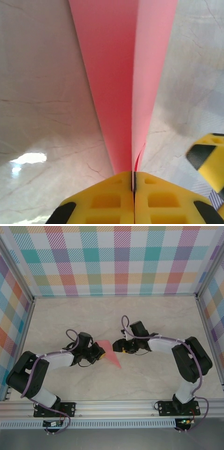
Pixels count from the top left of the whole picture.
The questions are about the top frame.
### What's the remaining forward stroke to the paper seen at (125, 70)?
~1.5 in.

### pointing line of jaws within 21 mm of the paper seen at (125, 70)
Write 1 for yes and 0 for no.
0

